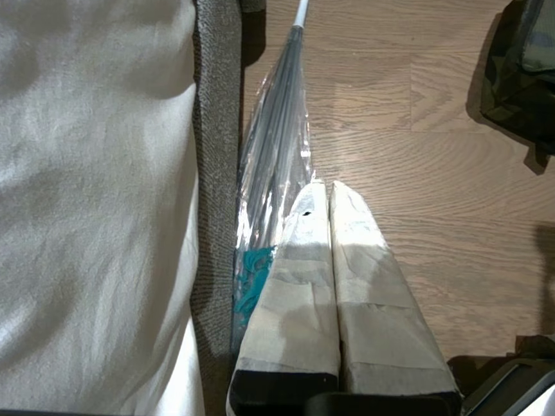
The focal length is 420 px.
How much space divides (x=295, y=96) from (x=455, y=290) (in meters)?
0.378

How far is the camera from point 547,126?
57.8 centimetres

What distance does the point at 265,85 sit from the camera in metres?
0.658

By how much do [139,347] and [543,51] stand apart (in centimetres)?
53.7

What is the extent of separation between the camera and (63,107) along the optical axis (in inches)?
6.08

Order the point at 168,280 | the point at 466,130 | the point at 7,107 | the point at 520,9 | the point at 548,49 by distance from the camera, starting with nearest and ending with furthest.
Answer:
the point at 7,107
the point at 168,280
the point at 548,49
the point at 520,9
the point at 466,130

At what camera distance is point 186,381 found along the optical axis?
0.277m

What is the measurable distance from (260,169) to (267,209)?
0.060 meters

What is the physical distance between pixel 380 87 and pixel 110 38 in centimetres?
54.1

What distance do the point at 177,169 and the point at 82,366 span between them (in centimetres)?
12.1

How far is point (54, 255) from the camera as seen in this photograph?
0.474 feet

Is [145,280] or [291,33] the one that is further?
[291,33]

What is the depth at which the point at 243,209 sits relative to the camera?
593 mm

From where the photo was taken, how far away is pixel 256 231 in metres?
0.584

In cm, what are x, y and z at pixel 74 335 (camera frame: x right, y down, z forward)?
(-7.5, 4.7, 15.4)

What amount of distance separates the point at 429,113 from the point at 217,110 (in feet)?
1.302

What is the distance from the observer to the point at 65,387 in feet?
0.480

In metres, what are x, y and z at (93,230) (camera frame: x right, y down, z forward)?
(-0.072, 0.009, 0.166)

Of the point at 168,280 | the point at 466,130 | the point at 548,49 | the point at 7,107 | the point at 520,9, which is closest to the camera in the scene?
the point at 7,107

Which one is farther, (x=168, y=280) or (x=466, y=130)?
(x=466, y=130)

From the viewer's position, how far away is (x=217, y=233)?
0.392 metres

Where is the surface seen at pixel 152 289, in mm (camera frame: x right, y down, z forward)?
(-62, 41, 210)

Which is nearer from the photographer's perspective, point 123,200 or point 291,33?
point 123,200
